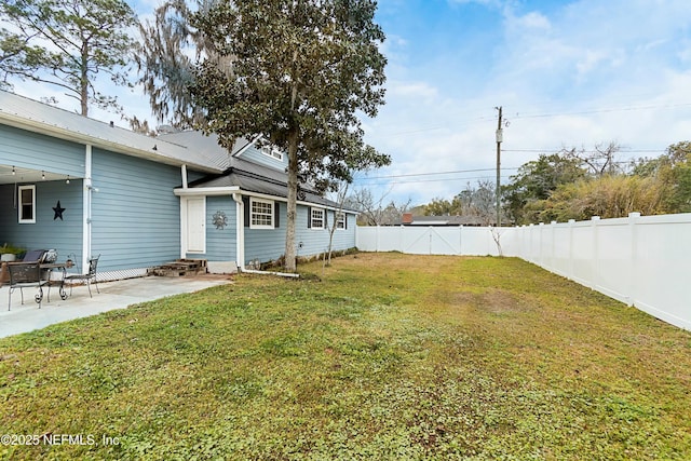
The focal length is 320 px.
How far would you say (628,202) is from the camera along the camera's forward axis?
1180 centimetres

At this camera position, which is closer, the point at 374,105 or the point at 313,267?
the point at 374,105

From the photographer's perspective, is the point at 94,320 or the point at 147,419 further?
the point at 94,320

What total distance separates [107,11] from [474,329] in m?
20.5

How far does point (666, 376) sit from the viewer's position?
295 cm

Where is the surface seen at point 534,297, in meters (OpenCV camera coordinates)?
(3.88, 1.37, 6.54)

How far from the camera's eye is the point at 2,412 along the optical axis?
7.57 feet

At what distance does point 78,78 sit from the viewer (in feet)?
50.0

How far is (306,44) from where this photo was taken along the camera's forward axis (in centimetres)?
698

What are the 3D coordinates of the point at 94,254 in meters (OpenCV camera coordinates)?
(-5.86, 0.55, 7.46)

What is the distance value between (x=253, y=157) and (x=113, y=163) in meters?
6.34

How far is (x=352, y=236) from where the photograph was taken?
1845cm

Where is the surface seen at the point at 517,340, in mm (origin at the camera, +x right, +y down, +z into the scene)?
(2109, 1349, 3912)

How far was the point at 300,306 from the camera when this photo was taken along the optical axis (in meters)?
5.52

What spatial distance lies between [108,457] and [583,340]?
15.8 ft

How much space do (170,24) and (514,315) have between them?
21.1 metres

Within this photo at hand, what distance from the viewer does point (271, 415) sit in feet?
7.68

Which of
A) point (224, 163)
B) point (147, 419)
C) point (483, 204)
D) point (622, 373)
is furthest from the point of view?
point (483, 204)

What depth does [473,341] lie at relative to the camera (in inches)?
152

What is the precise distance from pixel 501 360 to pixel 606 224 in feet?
16.1

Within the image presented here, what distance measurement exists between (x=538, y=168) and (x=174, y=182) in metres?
26.2

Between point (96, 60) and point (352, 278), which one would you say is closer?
point (352, 278)

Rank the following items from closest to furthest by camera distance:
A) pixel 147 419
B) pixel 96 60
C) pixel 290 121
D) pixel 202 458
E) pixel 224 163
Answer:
pixel 202 458, pixel 147 419, pixel 290 121, pixel 224 163, pixel 96 60
